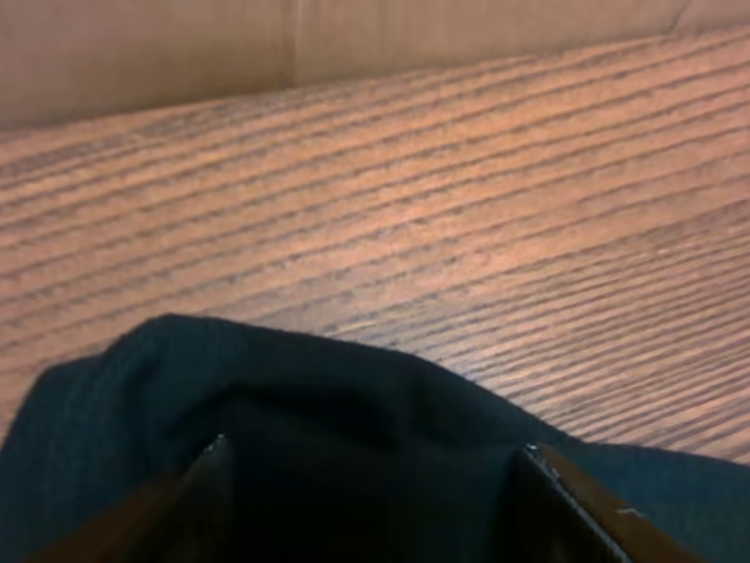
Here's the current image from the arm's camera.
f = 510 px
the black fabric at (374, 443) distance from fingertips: 1.9 centimetres
